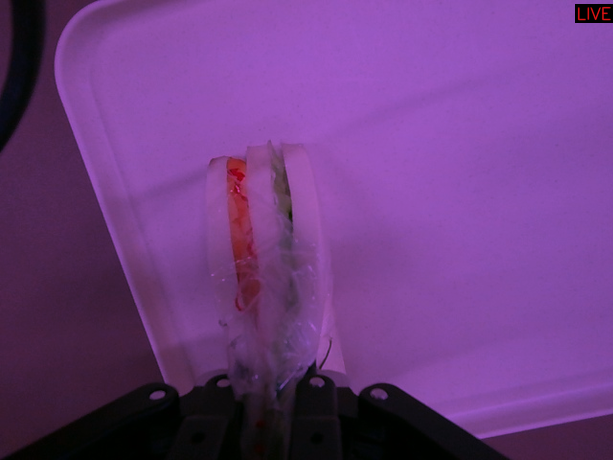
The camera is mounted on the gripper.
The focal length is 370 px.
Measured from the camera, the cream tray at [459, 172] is 190 mm away.
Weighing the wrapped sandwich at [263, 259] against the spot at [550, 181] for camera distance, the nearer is the wrapped sandwich at [263, 259].
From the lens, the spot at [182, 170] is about 196 mm away.
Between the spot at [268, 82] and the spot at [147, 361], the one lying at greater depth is the spot at [147, 361].
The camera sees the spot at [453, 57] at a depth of 180 mm.
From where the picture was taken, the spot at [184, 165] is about 195 mm away.
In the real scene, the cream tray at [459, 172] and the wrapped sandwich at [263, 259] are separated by 114 mm, point to point.
